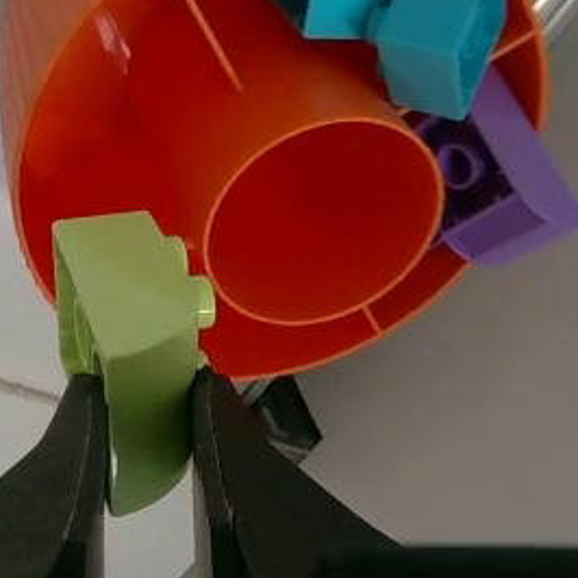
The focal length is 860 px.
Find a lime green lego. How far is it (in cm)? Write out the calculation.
Location: (135, 311)
Edge pixels: (130, 213), (147, 504)
Size in pixels = sqrt((147 - 130)^2 + (504 - 213)^2) = 291 px
Real size: about 5.0 cm
Depth = focal length * real size / size in pixels = 860 * 5.0 / 291 = 14.8 cm
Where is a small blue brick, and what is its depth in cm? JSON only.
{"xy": [435, 35], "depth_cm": 19.9}
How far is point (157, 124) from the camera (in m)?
0.247
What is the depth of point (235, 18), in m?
0.237
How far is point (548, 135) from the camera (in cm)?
37.1
